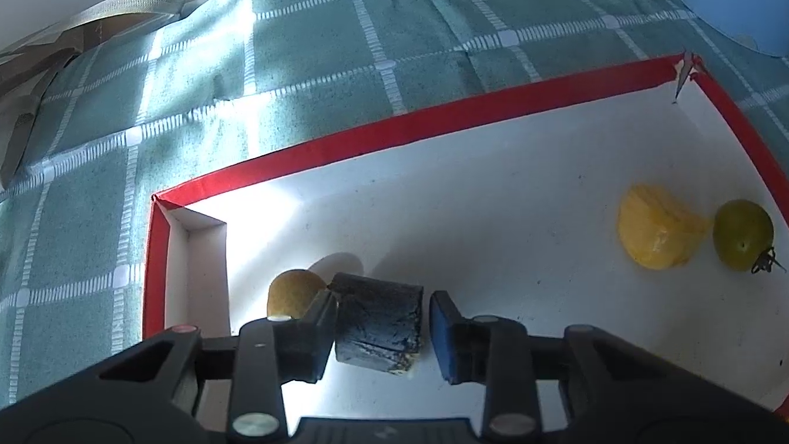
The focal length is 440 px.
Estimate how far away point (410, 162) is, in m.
0.220
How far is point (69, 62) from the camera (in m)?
0.365
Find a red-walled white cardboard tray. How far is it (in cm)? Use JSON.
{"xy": [492, 197], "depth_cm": 20.8}
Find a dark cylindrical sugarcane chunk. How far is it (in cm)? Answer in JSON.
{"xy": [380, 314], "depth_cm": 14.0}
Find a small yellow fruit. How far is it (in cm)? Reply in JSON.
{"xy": [661, 234], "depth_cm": 16.0}
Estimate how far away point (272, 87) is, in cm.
28.0
